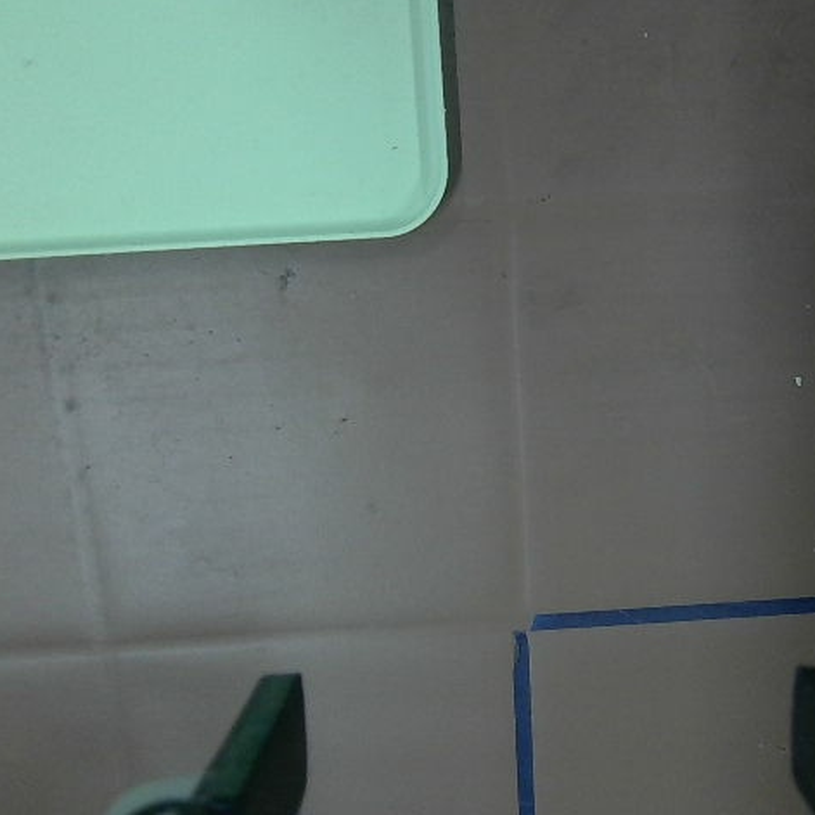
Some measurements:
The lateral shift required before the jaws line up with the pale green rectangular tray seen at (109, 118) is 20.5 cm left.
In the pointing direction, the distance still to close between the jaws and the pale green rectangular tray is 26.6 cm.
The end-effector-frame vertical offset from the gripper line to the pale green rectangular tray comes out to 17.8 cm up.
